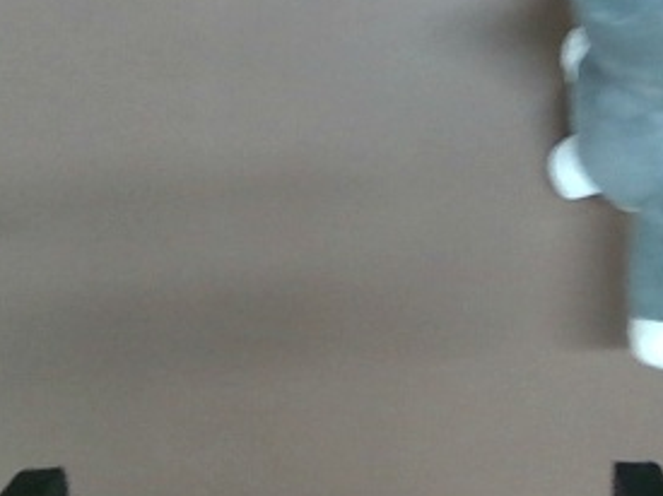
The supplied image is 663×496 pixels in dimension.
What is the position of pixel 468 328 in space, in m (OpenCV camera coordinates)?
(0.091, 0.052, 0.619)

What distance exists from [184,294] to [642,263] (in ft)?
0.963

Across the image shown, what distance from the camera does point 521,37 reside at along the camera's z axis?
57.5 centimetres

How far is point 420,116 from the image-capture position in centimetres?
59.1

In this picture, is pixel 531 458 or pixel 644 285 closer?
pixel 644 285

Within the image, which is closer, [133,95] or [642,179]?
[642,179]

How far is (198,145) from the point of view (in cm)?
60.7

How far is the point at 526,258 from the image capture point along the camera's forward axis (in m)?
0.606

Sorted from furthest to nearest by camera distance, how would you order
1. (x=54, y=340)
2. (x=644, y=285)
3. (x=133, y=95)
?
(x=54, y=340)
(x=133, y=95)
(x=644, y=285)

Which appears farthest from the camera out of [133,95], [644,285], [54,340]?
[54,340]

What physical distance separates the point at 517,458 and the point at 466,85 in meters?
0.252

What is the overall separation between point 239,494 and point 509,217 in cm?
26.1

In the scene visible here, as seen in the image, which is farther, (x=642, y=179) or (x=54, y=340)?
(x=54, y=340)

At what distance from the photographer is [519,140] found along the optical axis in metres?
0.589

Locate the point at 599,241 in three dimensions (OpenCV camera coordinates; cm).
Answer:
(17.4, -0.4, 59.9)

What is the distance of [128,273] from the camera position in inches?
24.75

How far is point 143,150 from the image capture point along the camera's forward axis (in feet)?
2.003

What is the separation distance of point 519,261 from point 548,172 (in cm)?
6.1

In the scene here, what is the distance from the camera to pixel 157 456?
25.76 inches

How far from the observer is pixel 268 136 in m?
0.602

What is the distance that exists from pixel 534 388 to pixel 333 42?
263mm

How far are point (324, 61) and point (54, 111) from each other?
177 millimetres

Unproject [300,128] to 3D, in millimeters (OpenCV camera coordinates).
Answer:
(-19, -77, 599)
